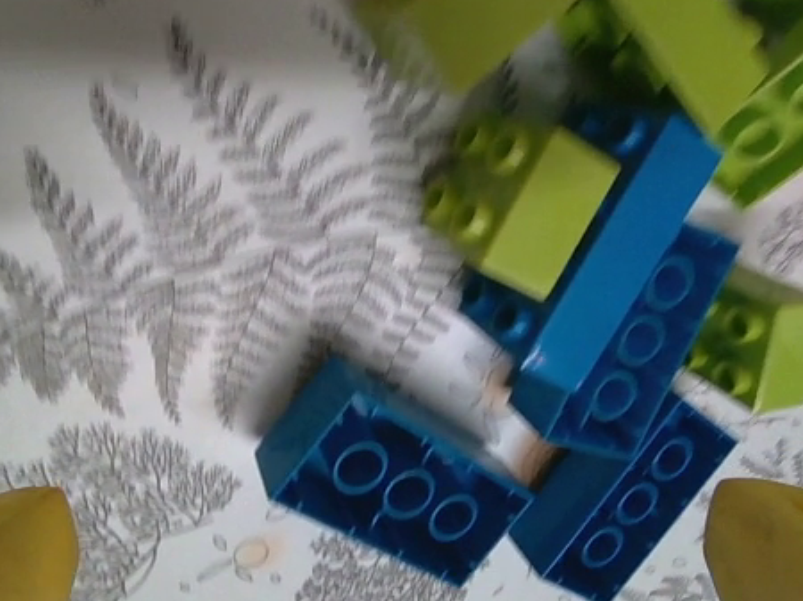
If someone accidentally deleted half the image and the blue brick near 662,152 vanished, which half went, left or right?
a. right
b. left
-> a
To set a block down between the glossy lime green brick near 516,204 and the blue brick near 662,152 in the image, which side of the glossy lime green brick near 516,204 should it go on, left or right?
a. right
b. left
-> a
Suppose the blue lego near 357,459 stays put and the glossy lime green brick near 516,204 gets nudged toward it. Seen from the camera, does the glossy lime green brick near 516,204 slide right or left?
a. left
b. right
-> a
